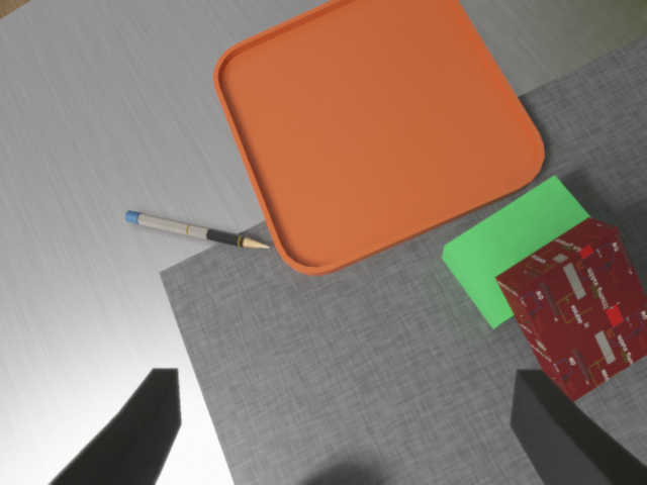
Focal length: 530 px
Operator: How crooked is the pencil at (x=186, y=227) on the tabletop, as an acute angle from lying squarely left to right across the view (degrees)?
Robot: 15
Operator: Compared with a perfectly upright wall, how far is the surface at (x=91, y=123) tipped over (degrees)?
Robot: 90
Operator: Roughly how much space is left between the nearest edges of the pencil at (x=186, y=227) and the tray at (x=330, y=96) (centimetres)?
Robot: 0.5
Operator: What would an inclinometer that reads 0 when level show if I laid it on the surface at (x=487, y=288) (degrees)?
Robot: 0
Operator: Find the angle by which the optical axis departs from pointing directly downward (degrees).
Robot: 18
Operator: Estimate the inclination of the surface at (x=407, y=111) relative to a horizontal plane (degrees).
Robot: 0
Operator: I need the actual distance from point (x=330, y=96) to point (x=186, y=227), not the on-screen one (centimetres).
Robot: 15.9
